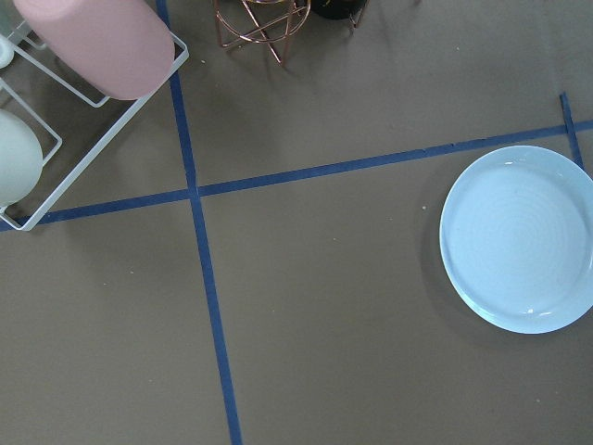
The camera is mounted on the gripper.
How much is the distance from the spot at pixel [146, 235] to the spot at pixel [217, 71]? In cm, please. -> 17.2 centimetres
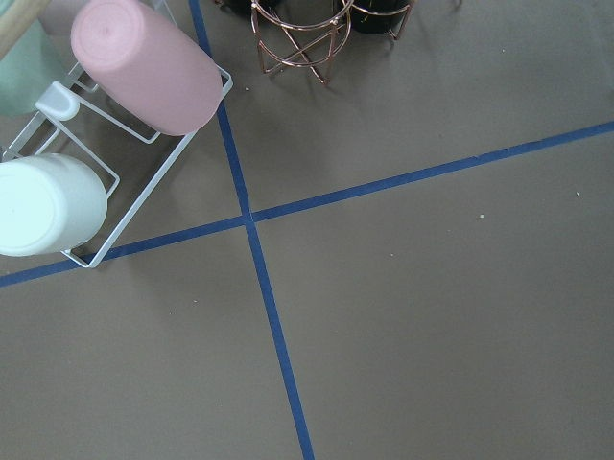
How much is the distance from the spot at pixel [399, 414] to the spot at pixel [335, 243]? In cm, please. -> 17.0 centimetres
